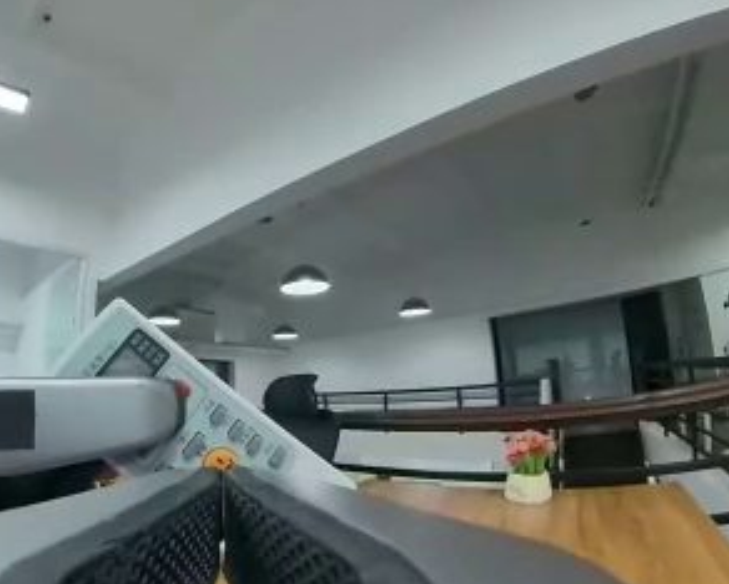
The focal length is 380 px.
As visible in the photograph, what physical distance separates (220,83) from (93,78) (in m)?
1.290

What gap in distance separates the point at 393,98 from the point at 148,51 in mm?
2334

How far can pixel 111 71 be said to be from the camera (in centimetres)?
256.5

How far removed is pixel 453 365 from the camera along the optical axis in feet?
23.212

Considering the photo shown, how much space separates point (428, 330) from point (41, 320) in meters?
6.279

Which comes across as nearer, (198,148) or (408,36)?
(408,36)

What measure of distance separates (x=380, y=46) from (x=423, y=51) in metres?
0.287

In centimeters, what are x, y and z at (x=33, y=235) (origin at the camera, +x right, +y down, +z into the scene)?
(-313.2, -55.4, 267.8)

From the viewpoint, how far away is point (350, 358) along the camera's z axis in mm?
7828

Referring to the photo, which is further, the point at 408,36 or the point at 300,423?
the point at 408,36

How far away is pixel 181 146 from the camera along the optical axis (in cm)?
290.9

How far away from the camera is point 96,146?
3.283 metres

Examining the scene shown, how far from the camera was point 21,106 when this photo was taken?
168.8 centimetres

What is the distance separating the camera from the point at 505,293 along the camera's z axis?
21.889ft

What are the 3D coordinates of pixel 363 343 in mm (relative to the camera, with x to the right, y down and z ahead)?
(-6, 1021, 7778)

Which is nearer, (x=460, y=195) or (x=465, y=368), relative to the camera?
(x=460, y=195)

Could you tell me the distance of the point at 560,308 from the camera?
6641 millimetres
